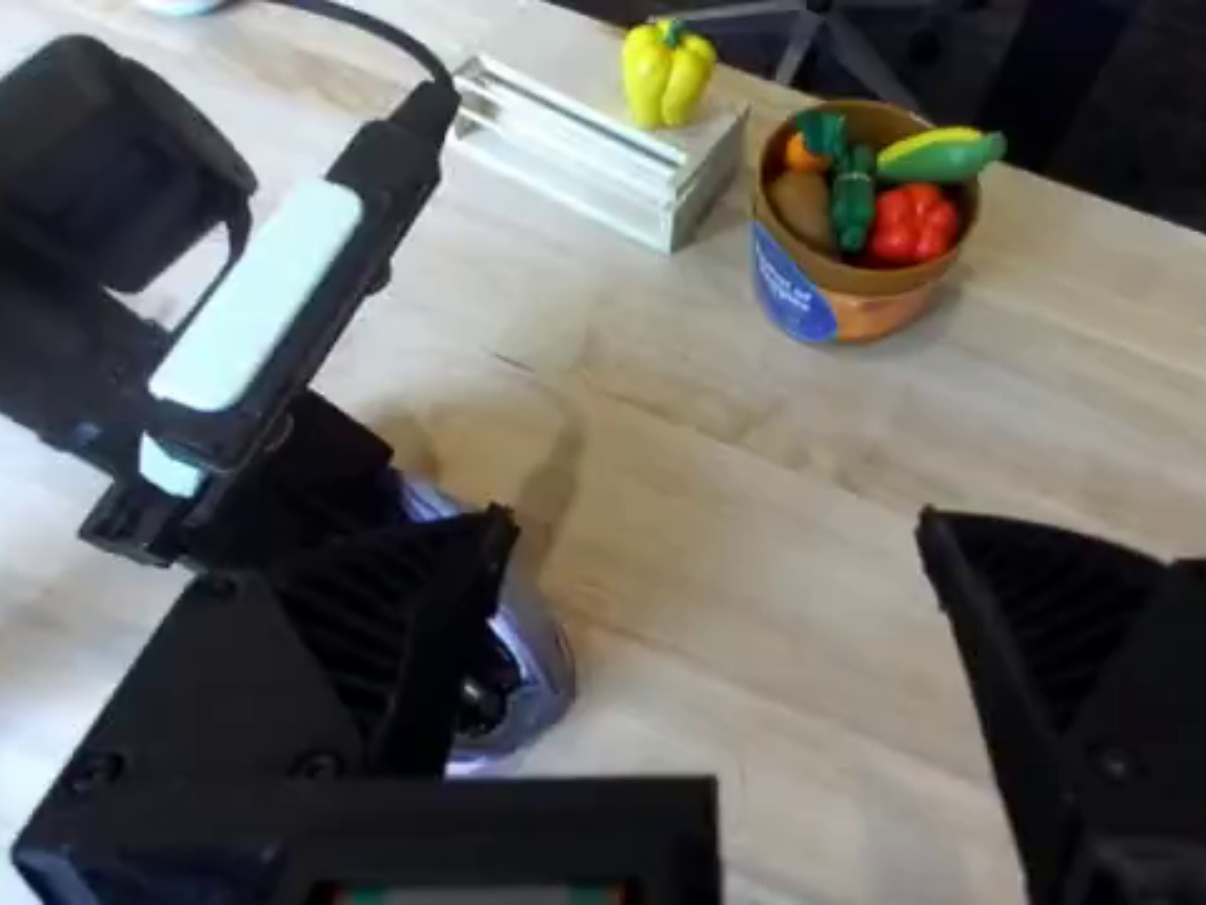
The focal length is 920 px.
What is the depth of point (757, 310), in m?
0.62
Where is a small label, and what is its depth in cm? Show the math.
Pixel: (787, 292)
Opposite edges: (755, 254), (824, 340)
Span in pixels = √((824 - 755)² + (340 - 254)²) = 110 px
Physical span ≈ 7.0 cm
Depth = focal length × physical span / span in pixels = 920 × 7.0 / 110 = 58.5 cm
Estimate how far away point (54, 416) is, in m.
0.31
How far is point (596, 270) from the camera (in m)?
0.62
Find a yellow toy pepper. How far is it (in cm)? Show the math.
Pixel: (672, 59)
Opposite edges: (624, 72), (712, 72)
Span in pixels = 712 - 624 = 88 px
Physical span ≈ 5.5 cm
Depth = focal length × physical span / span in pixels = 920 × 5.5 / 88 = 57.5 cm
